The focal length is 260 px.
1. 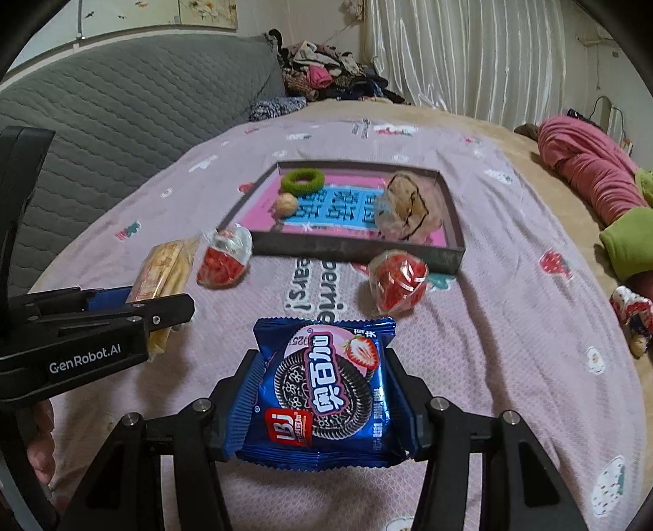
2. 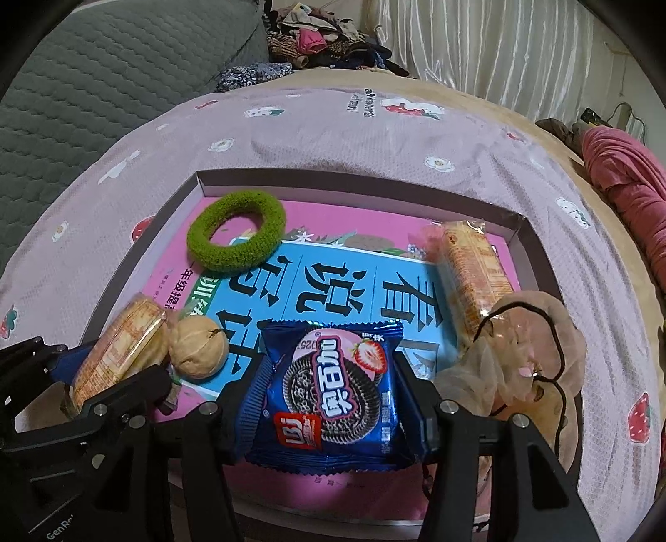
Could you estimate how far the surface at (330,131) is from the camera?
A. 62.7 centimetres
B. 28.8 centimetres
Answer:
B. 28.8 centimetres
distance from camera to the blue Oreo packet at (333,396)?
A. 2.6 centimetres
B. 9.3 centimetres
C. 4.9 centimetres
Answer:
B. 9.3 centimetres
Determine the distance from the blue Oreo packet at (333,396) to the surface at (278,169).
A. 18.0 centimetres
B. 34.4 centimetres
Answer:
A. 18.0 centimetres
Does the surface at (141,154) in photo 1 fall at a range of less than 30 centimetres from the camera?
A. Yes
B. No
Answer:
B. No
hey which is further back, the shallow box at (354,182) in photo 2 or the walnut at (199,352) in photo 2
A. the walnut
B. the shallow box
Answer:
B. the shallow box
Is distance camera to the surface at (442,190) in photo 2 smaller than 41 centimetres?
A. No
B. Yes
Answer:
B. Yes
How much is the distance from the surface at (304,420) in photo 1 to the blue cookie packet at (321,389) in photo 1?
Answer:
1.4 centimetres
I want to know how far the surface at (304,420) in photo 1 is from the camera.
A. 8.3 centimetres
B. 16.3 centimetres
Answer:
A. 8.3 centimetres
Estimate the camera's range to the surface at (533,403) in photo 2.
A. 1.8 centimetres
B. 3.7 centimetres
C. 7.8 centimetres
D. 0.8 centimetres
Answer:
C. 7.8 centimetres
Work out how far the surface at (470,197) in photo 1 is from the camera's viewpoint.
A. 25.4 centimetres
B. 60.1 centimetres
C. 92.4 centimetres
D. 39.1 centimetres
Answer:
D. 39.1 centimetres
